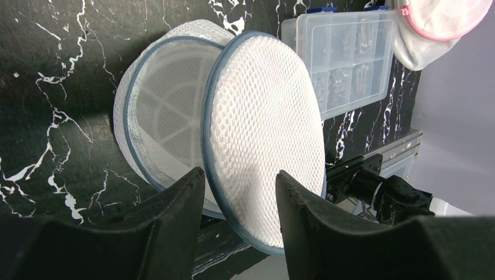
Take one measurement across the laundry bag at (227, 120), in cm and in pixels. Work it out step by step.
Real size ≈ 20.1 cm
Opposite edges: (132, 64), (324, 177)
Size in the image = √((324 - 132)² + (177 - 64)²) = 223 px
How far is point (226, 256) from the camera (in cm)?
38.3
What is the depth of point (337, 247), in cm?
5.2
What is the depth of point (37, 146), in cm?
21.0
